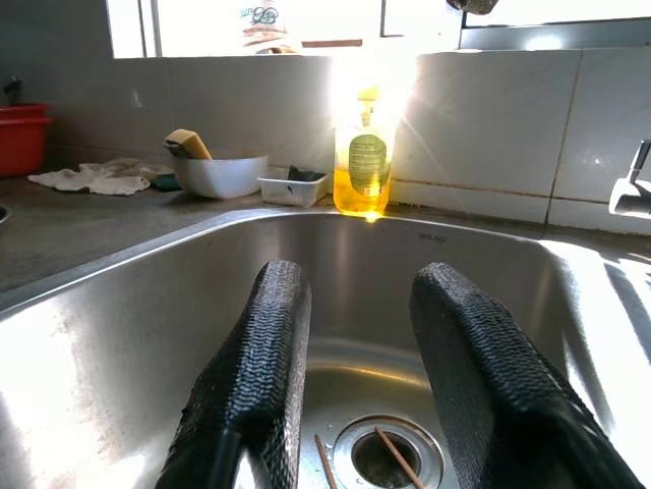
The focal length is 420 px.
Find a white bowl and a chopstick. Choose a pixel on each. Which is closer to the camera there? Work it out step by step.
White bowl: pixel (218, 178), depth ≈ 52.3 cm
Chopstick: pixel (380, 433), depth ≈ 43.7 cm
Comparison: 43.7 < 52.3
Answer: chopstick
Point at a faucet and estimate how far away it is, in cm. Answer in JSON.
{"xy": [632, 193], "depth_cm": 34.0}
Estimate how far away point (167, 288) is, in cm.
37.7
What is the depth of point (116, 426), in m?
0.34
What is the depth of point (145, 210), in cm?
49.7
